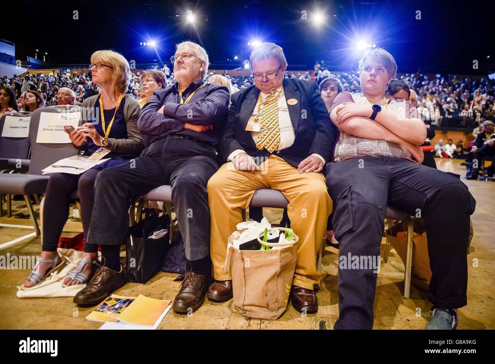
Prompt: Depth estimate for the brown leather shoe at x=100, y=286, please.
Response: 141 cm

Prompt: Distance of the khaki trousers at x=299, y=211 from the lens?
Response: 140 cm

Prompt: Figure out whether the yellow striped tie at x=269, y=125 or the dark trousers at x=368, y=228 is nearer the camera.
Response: the dark trousers

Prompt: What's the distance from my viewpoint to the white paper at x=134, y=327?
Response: 121 cm

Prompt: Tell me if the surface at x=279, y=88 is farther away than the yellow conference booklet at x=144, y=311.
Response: yes

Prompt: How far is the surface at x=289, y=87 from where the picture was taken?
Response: 176 cm

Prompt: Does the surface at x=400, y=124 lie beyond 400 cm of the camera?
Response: no

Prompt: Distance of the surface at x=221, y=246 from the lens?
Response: 145 cm

